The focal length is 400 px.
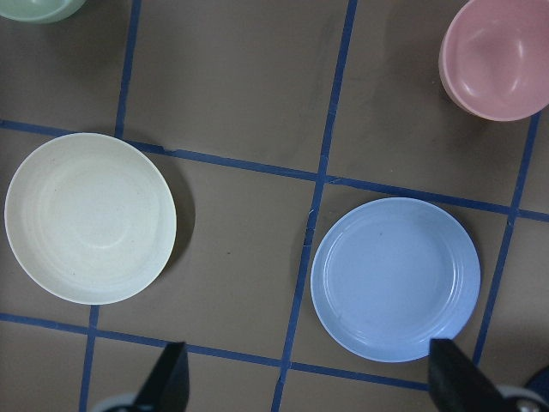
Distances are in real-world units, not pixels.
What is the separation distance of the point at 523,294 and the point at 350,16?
40.3 cm

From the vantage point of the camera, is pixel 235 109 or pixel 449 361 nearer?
pixel 449 361

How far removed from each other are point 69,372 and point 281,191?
360mm

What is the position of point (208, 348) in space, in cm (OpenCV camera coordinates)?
(-9.1, 18.6, 50.5)

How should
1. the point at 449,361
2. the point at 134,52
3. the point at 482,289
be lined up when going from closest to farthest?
the point at 449,361
the point at 134,52
the point at 482,289

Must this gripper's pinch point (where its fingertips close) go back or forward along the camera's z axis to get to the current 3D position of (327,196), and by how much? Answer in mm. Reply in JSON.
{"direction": "forward", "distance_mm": 324}

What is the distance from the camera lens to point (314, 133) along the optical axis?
47.5cm

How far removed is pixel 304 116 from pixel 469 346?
1.178 ft

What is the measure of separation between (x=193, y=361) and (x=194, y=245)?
0.15 m

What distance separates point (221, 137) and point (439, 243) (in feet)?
0.97

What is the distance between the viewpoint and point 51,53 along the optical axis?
464 mm

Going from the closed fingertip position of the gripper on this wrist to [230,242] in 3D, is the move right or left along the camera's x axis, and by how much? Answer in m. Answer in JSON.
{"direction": "left", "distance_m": 0.072}

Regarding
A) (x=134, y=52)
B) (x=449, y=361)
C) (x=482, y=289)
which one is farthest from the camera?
(x=482, y=289)

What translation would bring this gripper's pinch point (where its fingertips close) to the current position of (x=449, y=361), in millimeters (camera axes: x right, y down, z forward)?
(45, -8, -30)

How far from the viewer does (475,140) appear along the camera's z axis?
47.6 centimetres

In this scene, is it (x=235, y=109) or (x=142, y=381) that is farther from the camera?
(x=142, y=381)

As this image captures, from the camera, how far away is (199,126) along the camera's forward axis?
1.554 feet

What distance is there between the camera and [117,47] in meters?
0.46

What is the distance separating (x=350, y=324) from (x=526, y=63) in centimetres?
36.9

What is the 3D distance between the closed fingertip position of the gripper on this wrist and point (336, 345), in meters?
0.37

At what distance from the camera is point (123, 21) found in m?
0.46

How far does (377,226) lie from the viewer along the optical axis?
484 mm

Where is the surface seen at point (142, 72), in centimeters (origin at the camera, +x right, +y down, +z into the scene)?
(-16.1, -15.4, 46.7)

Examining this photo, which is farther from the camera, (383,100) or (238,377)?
(238,377)

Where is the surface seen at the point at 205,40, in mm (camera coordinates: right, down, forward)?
(-87, -190, 463)

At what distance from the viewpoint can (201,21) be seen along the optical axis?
18.14 inches

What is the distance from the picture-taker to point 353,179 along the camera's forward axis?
18.96 inches
